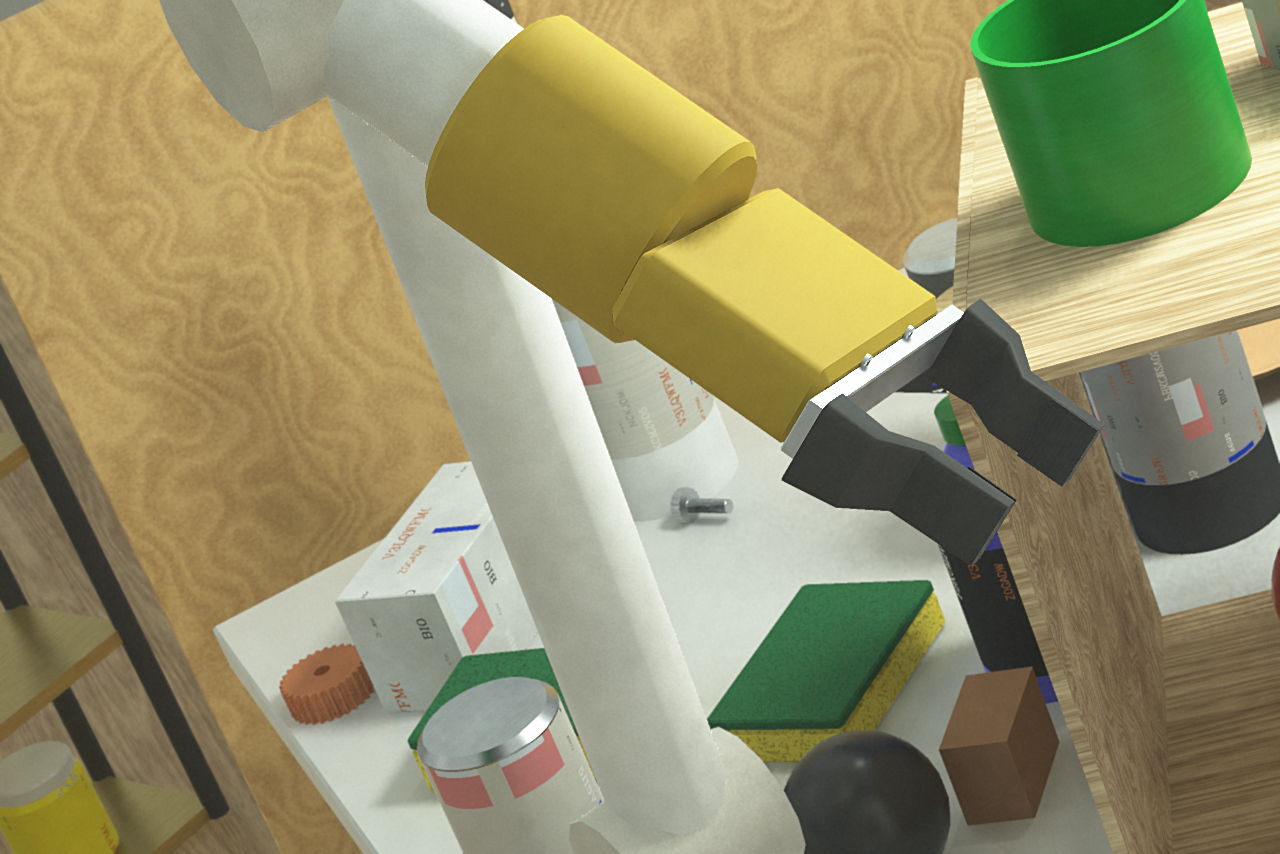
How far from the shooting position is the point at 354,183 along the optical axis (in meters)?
2.091

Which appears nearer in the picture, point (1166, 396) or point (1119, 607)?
point (1119, 607)

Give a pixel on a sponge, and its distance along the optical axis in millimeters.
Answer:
(829, 665), 1655 millimeters

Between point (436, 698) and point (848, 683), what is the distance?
227mm

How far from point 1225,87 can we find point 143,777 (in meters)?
2.100

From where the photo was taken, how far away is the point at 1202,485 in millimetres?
1657

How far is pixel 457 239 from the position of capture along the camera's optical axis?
1.237m

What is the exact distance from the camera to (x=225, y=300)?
2.084m

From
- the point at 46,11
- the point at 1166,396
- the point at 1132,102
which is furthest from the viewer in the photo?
the point at 46,11

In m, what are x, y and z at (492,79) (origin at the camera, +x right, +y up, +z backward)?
(-0.042, 0.099, -0.998)

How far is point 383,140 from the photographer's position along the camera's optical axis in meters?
1.217

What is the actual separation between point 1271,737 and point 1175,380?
0.647 ft

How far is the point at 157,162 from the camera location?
6.702 feet

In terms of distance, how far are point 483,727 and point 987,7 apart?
843mm

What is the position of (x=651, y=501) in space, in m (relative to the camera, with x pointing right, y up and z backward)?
(0.006, -0.040, -1.898)

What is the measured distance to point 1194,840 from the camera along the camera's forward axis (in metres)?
1.468

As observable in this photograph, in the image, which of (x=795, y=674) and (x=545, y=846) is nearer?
(x=545, y=846)

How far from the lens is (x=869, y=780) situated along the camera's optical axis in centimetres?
148.1

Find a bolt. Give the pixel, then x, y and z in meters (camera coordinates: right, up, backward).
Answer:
[694,505], at (0.029, -0.042, -1.875)
